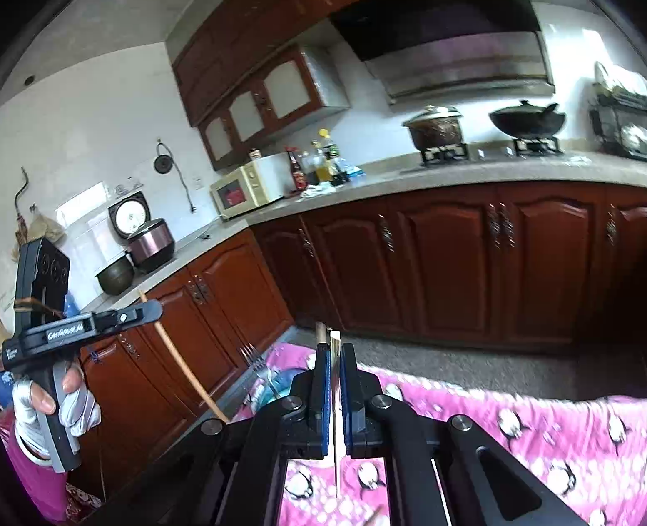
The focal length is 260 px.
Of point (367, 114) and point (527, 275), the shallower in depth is point (527, 275).
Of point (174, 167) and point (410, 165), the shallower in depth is point (410, 165).
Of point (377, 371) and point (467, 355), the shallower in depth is point (377, 371).
